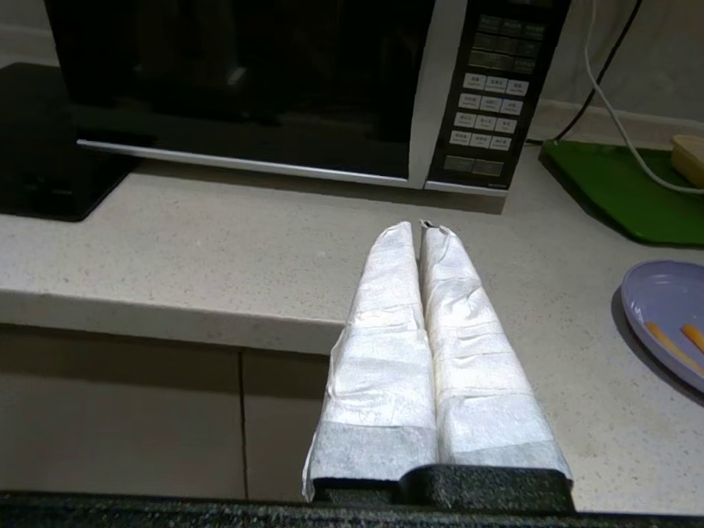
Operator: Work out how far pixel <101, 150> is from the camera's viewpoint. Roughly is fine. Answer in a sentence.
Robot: Pixel <101, 150> lies at roughly 22 in from the camera.
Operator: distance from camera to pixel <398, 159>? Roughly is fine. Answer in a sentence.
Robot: The camera is separated from pixel <398, 159> by 20 in.
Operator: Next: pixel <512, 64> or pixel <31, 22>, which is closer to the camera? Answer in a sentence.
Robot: In the comparison between pixel <512, 64> and pixel <31, 22>, the closer to the camera is pixel <512, 64>.
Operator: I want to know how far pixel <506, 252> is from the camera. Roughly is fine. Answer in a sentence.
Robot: In this image, the depth of pixel <506, 252> is roughly 20 in.
